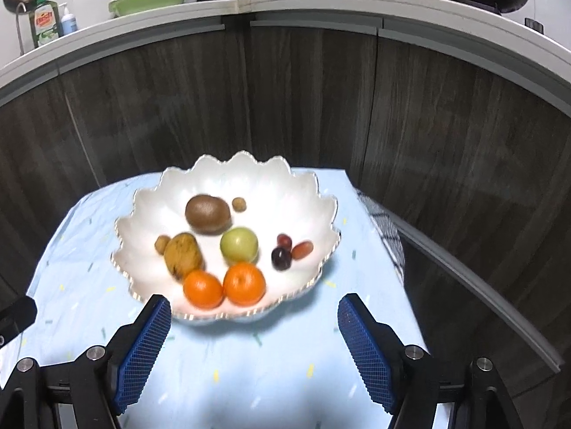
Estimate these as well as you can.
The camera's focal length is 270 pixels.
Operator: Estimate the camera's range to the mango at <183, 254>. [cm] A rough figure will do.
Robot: ~31 cm
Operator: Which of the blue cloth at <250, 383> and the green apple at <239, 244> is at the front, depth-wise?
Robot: the blue cloth
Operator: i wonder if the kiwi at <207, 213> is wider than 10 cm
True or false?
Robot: false
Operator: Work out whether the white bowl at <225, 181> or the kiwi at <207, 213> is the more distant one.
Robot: the white bowl
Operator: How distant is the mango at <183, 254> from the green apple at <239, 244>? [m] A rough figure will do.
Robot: ~0.07 m
